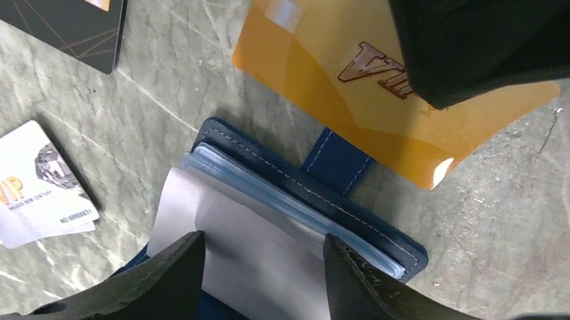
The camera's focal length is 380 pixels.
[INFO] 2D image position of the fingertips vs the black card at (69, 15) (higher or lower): lower
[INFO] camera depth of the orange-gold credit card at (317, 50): 0.119 meters
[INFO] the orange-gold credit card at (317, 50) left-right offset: right 0.018 meters
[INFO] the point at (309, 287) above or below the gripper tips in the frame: below
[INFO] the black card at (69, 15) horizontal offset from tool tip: left 0.075 meters
